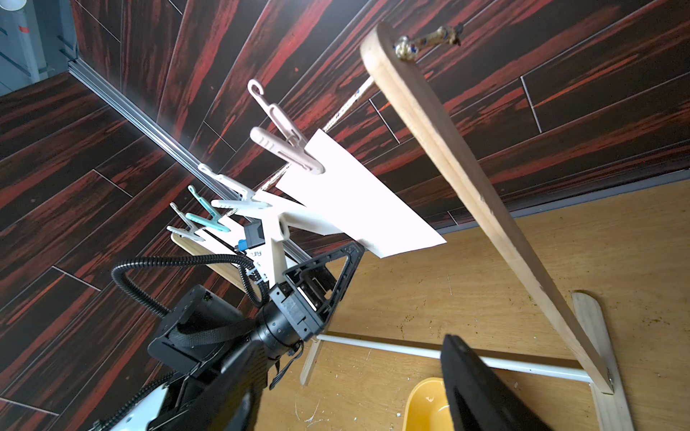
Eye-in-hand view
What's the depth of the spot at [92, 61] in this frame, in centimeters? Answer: It's about 68.4 cm away.
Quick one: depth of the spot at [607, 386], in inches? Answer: Its depth is about 11.0 in.
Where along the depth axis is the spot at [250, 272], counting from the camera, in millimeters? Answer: Its depth is about 292 mm.
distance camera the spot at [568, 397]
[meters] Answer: Looks like 0.316 m.
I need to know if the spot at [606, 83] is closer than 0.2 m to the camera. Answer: no
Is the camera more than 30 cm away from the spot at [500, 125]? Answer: yes
